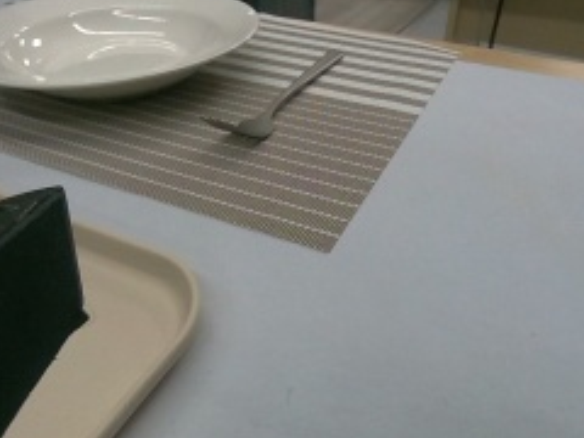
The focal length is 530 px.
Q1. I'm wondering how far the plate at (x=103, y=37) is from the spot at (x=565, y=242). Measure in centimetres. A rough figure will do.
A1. 38 cm

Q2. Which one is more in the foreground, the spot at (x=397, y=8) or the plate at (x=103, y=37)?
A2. the plate at (x=103, y=37)

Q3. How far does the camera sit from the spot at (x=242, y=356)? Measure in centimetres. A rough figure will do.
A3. 19 cm

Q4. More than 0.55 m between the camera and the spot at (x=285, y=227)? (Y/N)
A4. N

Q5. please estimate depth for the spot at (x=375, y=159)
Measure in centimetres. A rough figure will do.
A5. 30 cm

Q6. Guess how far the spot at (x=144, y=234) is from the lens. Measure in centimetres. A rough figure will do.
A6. 25 cm

